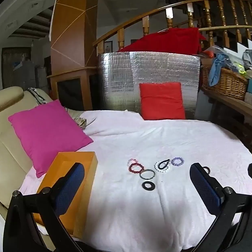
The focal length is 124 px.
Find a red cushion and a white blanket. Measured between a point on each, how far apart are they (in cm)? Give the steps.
Red cushion: pixel (161, 100), depth: about 105.2 cm
White blanket: pixel (156, 135), depth: about 75.1 cm
Gap across the image: about 30.1 cm
Depth gap = 105.2 - 75.1 = 30.1 cm
Total distance = sqrt(gap across the image^2 + depth gap^2) = sqrt(30.1^2 + 30.1^2) = 42.6 cm
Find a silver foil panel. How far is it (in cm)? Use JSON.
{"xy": [148, 70], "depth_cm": 105.7}
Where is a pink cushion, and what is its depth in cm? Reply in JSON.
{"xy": [49, 132], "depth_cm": 51.0}
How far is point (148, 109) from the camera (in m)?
1.049
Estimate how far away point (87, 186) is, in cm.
36.8
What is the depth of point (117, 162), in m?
0.539
